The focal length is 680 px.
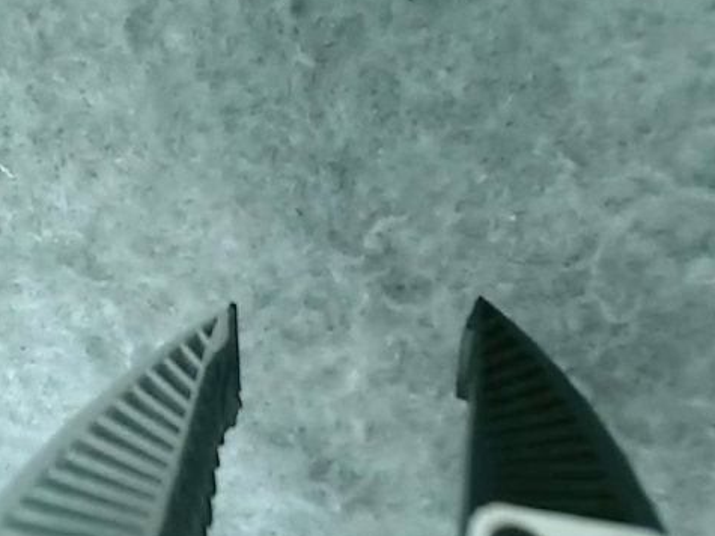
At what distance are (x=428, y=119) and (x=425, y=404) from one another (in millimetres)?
69

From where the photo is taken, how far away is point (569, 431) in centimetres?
9.7

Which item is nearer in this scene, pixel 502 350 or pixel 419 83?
pixel 502 350

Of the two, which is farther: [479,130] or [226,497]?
[226,497]

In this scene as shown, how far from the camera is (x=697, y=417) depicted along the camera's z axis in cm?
17.7

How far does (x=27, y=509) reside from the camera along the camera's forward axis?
80mm

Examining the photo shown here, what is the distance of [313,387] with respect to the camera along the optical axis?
16.5 cm

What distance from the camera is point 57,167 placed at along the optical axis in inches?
5.68

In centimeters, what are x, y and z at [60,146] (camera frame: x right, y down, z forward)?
(-6.4, -2.6, 14.3)

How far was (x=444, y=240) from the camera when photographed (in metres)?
0.156

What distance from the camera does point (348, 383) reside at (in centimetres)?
16.6

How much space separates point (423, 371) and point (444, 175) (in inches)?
1.88

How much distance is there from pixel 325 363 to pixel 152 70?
0.254ft

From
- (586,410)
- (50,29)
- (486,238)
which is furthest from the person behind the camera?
(486,238)

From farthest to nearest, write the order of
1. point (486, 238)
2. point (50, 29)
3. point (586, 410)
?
point (486, 238)
point (50, 29)
point (586, 410)

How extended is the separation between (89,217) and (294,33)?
0.199 feet

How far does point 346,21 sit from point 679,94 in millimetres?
72

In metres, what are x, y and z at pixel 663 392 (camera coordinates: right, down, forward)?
(0.074, 0.030, 0.174)

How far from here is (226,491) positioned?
0.174m

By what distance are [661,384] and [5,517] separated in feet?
0.487

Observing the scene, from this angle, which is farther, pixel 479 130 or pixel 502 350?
pixel 479 130

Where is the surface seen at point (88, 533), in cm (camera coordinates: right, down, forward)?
(-3.1, 3.1, 7.8)

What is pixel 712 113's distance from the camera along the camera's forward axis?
0.151 metres
